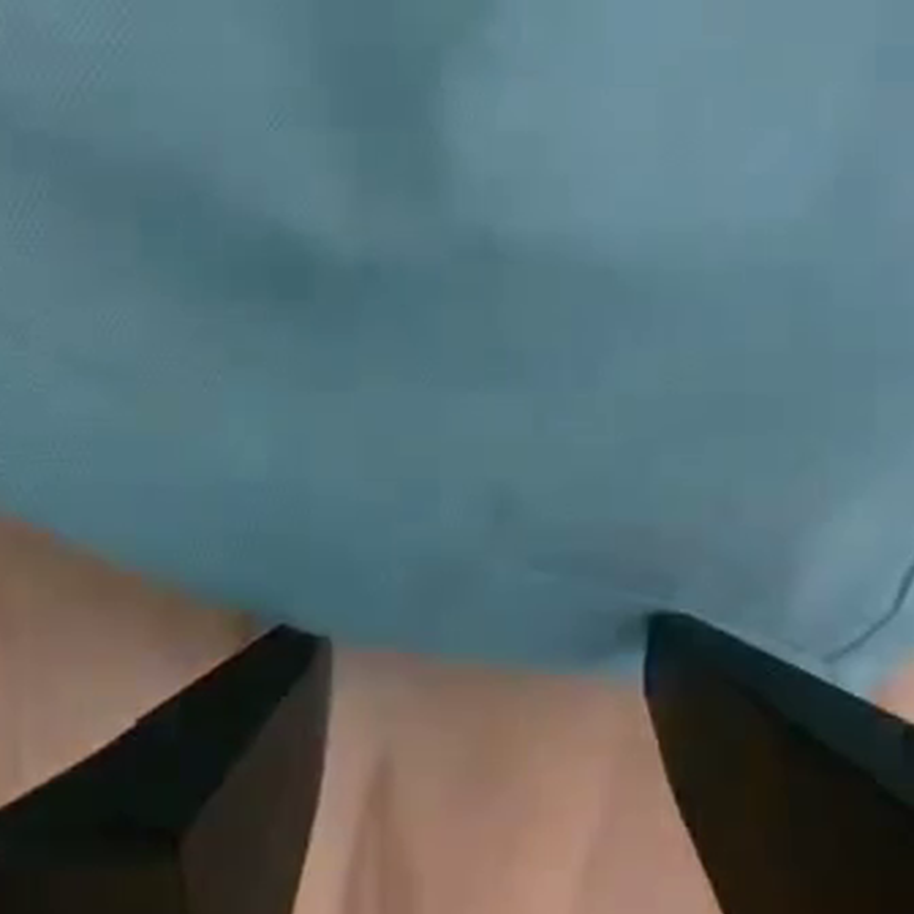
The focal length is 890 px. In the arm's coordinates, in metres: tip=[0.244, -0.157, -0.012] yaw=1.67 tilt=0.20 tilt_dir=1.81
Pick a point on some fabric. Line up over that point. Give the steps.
Fabric: pixel (496, 325)
Going straight down, the gripper lands at: (488, 645)
Error right in the image ~ -0.001 m
Error up in the image ~ 0.039 m
Image right, in the arm's axes = (cos(yaw), sin(yaw)) = (cos(1.67), sin(1.67)) = (-0.099, 0.995)
Image up, in the arm's axes = (-sin(yaw), cos(yaw)) = (-0.995, -0.099)
Move = error right * image right + error up * image up = -0.001 * (-0.099, 0.995) + 0.039 * (-0.995, -0.099) = (-0.039, -0.005) m
Target = tip + move = (0.244, -0.157) + (-0.039, -0.005) = (0.205, -0.162) m
Distance to move = sqrt((-0.039)**2 + (-0.005)**2) = 0.039 m
Lined up before moving (within 0.02 m)? 0.039 >= 0.02, so no
